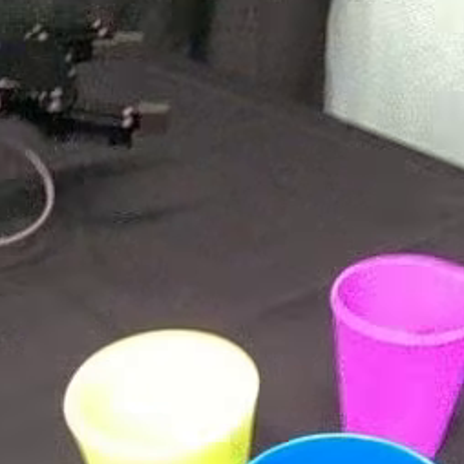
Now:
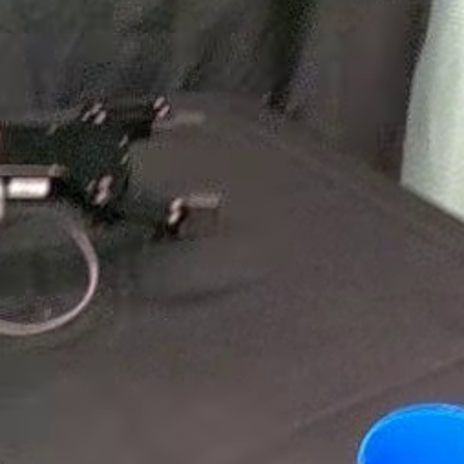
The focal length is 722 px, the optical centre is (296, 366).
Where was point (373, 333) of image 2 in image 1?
[320, 231]
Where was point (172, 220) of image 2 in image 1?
[125, 125]
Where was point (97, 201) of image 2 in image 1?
[51, 109]
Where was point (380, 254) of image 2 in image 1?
[318, 170]
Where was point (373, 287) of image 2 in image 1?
[315, 196]
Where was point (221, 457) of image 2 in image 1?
hidden
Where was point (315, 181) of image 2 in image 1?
[246, 115]
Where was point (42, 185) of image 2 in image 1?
out of view
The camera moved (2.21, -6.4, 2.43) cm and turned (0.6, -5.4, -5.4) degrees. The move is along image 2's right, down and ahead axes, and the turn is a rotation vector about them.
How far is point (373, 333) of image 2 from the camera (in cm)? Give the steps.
Match in image 1: (320, 231)
Lens distortion: small
With the camera's turn undone = (320, 231) rotated by (-0.6, 5.4, 5.4) degrees = (401, 244)
Disparity in y = 244 - 333 = -89 px
Pixels from centre = 244 - 366 = -122 px
Depth = (focal length * move down - pixels from centre * move ahead) / disparity = (722 * (-6.4) - (-122) * 2.43) / (-89) = (-4620.8 - (-296.46)) / (-89) = -4324.34 / (-89) = 48.6 cm
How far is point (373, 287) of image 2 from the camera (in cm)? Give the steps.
Match in image 1: (315, 196)
Lens distortion: small
With the camera's turn undone = (315, 196) rotated by (-0.6, 5.4, 5.4) degrees = (399, 208)
Disparity in y = 208 - 287 = -79 px
Pixels from centre = 208 - 366 = -158 px
Depth = (focal length * move down - pixels from centre * move ahead) / disparity = (722 * (-6.4) - (-158) * 2.43) / (-79) = (-4620.8 - (-383.94)) / (-79) = -4236.86 / (-79) = 53.6 cm
